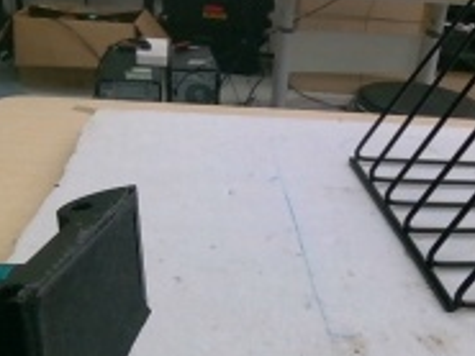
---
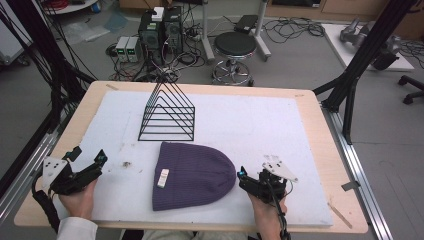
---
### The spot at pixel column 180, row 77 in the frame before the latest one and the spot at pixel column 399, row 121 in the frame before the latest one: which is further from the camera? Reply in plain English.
The spot at pixel column 180, row 77 in the frame before the latest one.

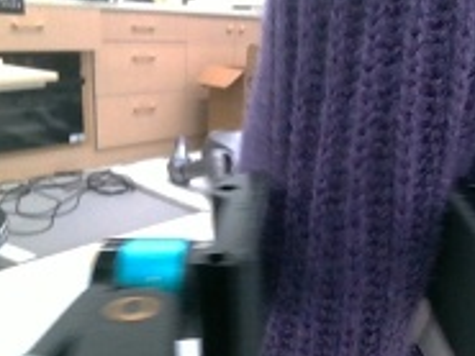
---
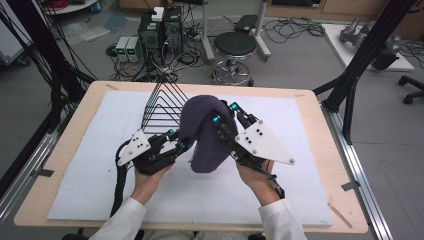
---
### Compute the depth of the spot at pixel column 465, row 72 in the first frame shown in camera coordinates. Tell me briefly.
Approximately 9.1 ft.

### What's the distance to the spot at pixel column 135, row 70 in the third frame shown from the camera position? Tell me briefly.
Looks like 10.0 ft.

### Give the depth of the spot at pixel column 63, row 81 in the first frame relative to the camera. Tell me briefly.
Roughly 8.4 ft.

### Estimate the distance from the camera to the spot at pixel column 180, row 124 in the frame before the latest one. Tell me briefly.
Approximately 11.0 ft.

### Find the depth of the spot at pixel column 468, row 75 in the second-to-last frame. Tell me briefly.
Roughly 0.4 ft.

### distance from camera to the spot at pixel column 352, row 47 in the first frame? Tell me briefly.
Around 6.6 ft.

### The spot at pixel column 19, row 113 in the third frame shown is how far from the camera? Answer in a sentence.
It's roughly 9.1 ft from the lens.

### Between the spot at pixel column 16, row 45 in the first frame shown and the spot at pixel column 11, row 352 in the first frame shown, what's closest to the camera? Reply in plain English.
The spot at pixel column 11, row 352 in the first frame shown.

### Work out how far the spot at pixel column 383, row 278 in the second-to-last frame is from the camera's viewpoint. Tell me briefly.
Depth: 0.4 ft.

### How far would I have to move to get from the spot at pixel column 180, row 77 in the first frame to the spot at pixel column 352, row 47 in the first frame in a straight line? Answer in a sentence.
It comes to 2.2 ft.

